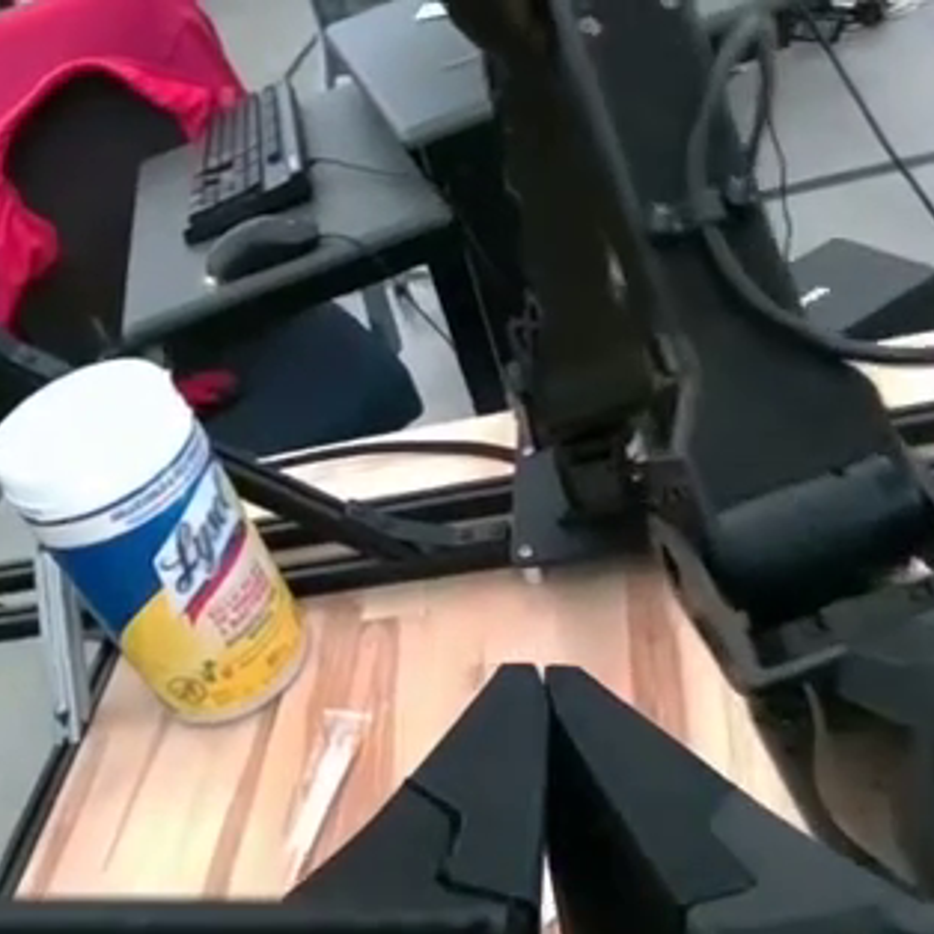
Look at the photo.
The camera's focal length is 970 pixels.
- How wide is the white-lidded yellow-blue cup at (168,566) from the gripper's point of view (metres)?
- 0.105 metres
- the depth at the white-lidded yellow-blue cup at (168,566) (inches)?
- The white-lidded yellow-blue cup at (168,566) sits about 21.0 inches away.
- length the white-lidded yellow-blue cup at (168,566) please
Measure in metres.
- around 0.228 metres
